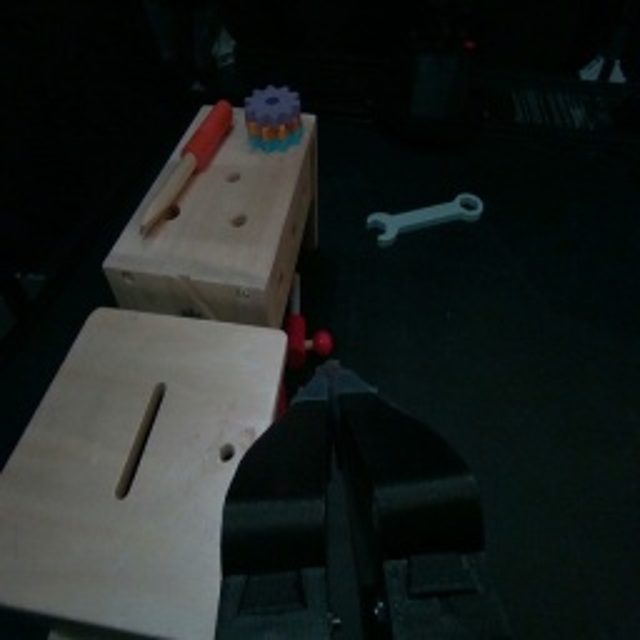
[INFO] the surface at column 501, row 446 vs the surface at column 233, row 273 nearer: surface at column 233, row 273
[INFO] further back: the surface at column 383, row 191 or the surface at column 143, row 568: surface at column 383, row 191
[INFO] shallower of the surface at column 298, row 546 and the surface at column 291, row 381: surface at column 298, row 546
